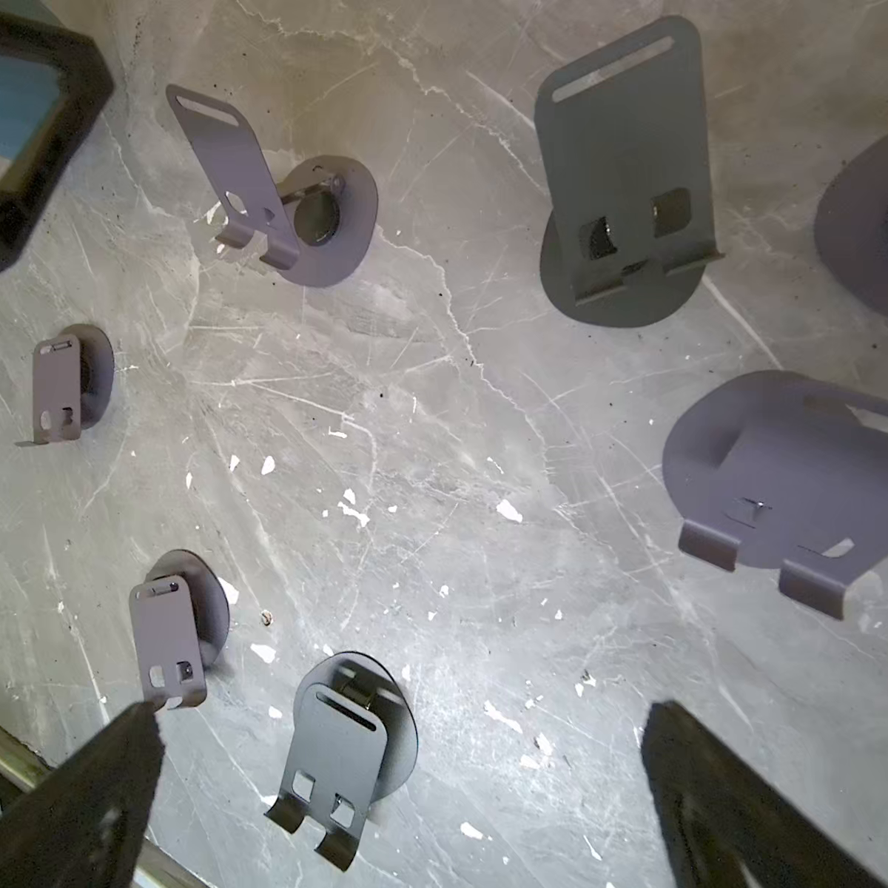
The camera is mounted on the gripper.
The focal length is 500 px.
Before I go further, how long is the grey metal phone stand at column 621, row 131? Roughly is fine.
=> I'd say 0.12 meters.
